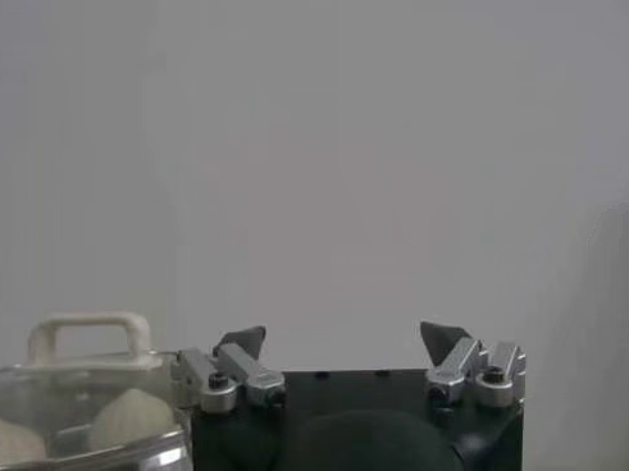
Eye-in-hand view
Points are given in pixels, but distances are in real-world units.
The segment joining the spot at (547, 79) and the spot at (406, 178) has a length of 11 inches.
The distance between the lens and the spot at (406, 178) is 26 inches.
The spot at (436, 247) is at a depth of 26 inches.
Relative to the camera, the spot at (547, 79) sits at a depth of 26 inches.
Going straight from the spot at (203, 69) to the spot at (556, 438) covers 31 inches.
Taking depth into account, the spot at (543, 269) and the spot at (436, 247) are 7 inches apart.
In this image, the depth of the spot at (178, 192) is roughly 26 inches.
